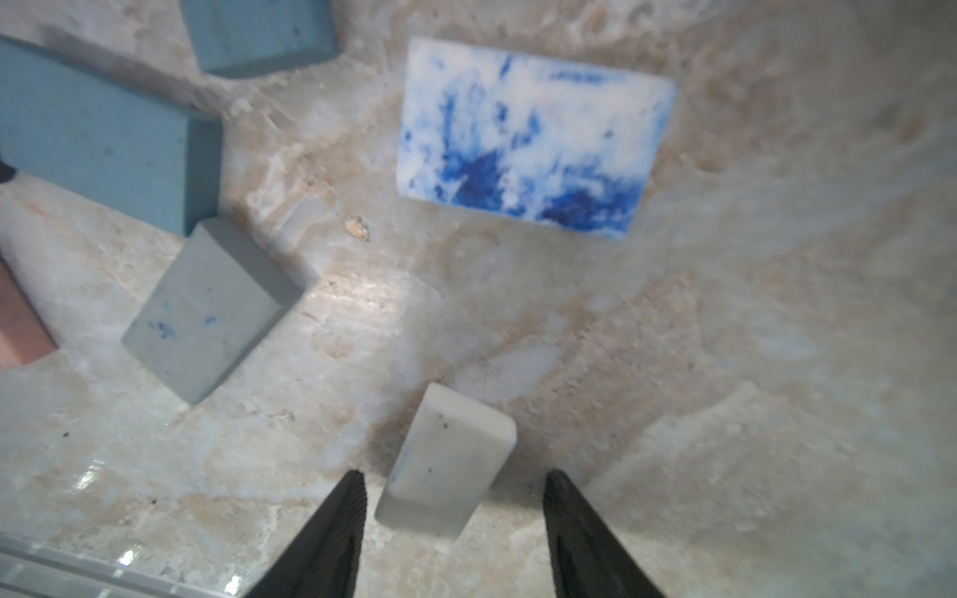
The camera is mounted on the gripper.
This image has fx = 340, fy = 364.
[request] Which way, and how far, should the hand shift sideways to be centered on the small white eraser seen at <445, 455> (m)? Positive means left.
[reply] 0.004
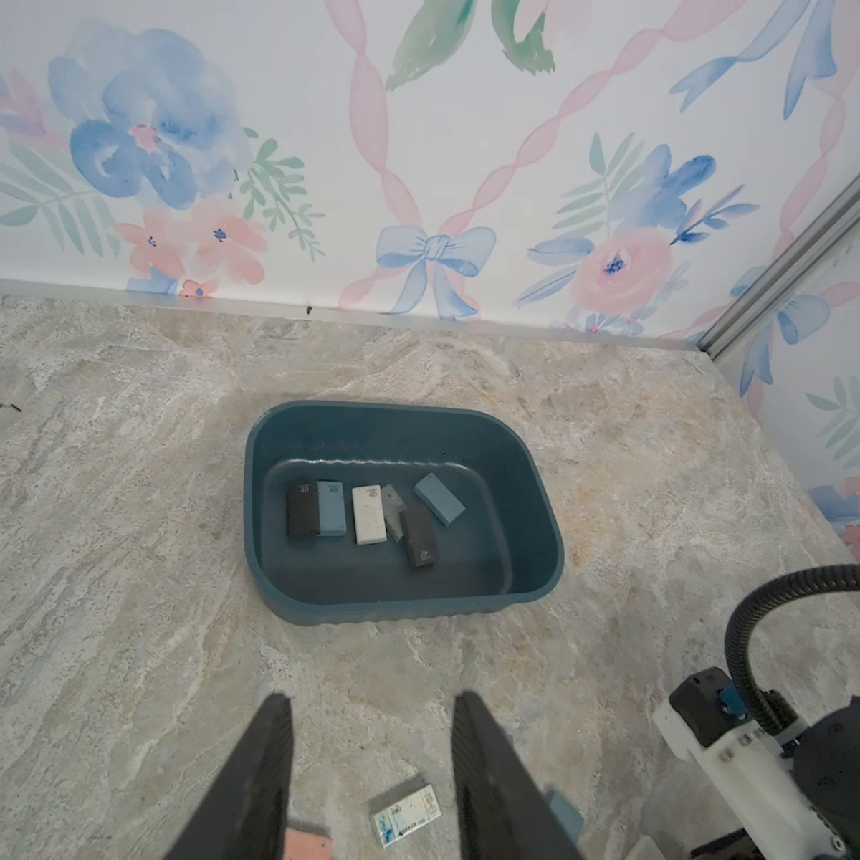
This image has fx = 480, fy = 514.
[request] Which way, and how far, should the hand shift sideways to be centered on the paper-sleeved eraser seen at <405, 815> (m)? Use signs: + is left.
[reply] -0.018
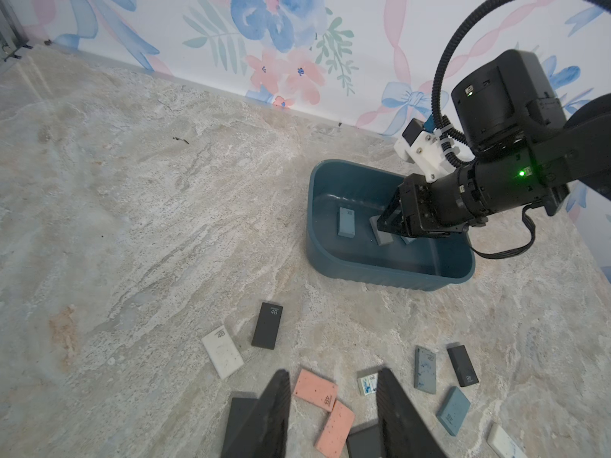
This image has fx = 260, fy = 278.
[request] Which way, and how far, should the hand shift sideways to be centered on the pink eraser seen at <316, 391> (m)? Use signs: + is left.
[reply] 0.020
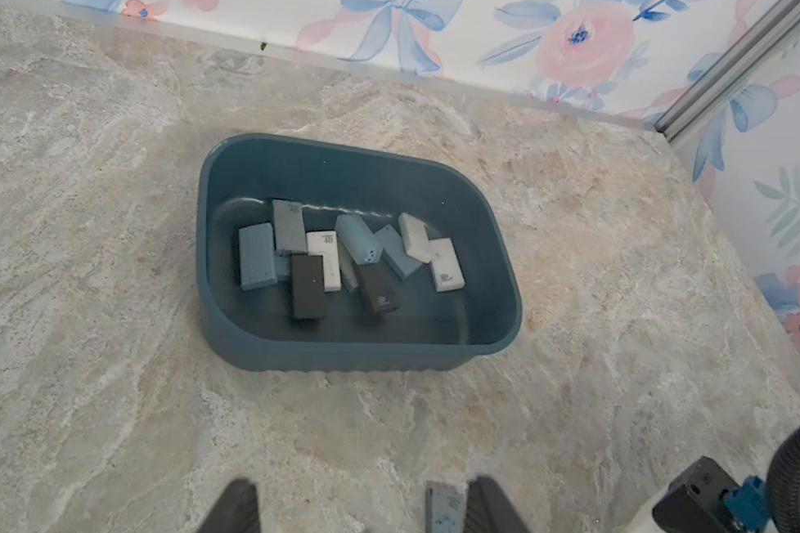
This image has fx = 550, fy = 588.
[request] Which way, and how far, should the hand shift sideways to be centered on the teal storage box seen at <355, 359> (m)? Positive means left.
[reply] 0.007
